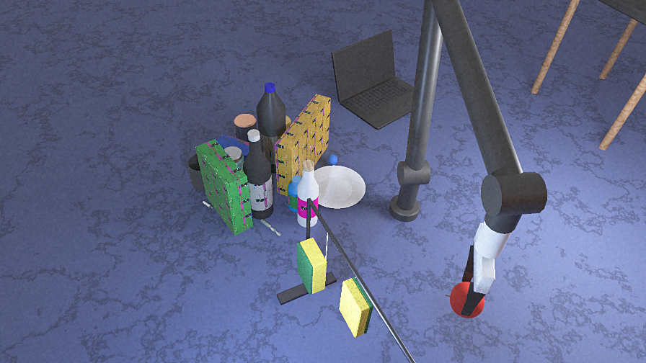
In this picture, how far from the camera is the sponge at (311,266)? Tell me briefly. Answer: That's 0.90 m.
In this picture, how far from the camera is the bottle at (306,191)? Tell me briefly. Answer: That's 1.18 m.
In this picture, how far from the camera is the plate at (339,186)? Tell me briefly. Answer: That's 1.40 m.
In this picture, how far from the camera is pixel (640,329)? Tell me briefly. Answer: That's 1.10 m.
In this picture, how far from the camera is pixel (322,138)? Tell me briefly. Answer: That's 1.46 m.
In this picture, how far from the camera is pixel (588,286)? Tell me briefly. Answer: That's 1.18 m.
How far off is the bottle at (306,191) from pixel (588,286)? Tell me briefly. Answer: Best guess: 0.81 m.
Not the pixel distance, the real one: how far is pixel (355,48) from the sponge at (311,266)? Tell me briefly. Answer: The distance is about 1.05 m.
